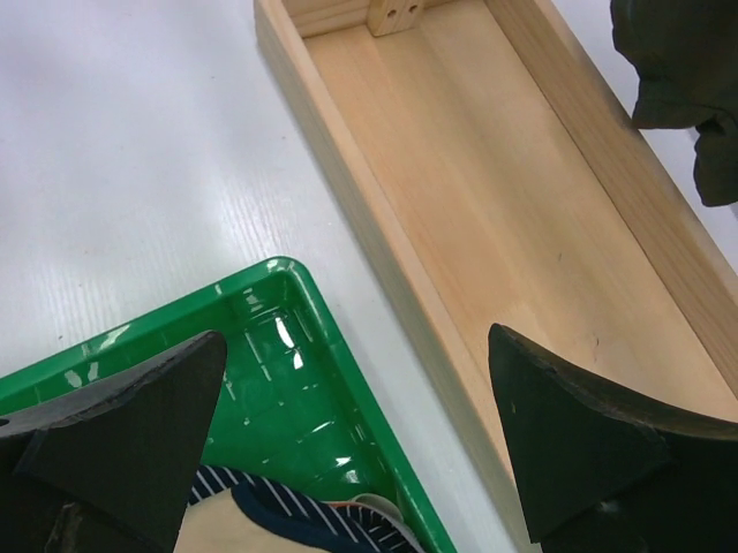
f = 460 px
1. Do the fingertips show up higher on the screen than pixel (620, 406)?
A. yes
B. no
A. yes
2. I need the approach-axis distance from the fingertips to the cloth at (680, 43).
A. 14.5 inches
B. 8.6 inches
B. 8.6 inches
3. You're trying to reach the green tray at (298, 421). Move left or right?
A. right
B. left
B. left
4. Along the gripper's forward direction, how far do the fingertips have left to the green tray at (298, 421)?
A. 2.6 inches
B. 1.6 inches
B. 1.6 inches
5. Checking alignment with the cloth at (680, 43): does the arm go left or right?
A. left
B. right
B. right
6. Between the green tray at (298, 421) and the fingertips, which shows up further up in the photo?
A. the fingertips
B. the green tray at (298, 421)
A. the fingertips
